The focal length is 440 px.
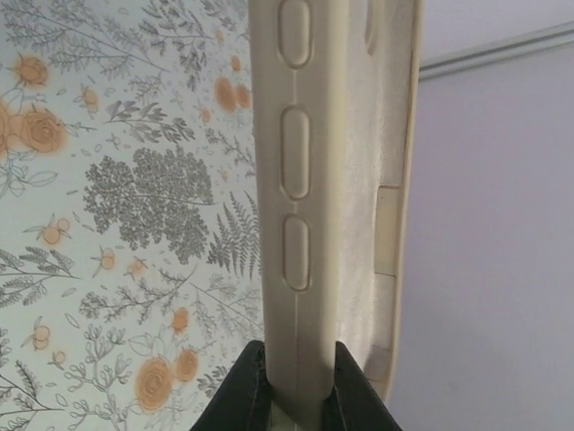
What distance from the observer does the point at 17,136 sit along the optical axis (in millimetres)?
265

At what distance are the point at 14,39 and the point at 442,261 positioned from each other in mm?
711

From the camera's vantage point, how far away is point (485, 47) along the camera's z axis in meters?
0.75

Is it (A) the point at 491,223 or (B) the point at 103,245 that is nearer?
(B) the point at 103,245

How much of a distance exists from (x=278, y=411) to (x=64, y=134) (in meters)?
0.28

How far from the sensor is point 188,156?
1.361 ft

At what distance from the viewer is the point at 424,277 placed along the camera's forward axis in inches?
31.29

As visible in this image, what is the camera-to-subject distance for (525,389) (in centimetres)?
71.7

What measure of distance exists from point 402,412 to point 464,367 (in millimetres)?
143

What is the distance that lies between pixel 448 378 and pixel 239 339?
484 mm

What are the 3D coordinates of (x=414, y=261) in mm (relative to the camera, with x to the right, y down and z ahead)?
(236, 84, 803)

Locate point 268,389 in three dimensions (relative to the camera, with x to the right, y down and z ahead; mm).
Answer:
(-3, 29, 74)

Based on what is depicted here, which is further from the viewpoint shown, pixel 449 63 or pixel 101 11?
pixel 449 63

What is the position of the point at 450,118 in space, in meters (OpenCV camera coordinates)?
(0.300, -0.178, 0.790)

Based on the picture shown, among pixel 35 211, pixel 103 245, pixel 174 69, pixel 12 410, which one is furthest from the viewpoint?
pixel 174 69

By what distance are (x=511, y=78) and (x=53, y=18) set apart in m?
0.72

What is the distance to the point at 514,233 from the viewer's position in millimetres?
736

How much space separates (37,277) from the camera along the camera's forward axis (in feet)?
0.88

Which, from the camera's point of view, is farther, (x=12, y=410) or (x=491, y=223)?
(x=491, y=223)

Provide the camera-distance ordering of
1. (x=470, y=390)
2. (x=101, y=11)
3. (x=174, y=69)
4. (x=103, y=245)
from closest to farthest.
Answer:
(x=103, y=245), (x=101, y=11), (x=174, y=69), (x=470, y=390)

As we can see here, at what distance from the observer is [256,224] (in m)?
0.51

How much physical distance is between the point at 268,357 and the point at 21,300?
243 millimetres

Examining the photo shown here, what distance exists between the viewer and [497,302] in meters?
0.74
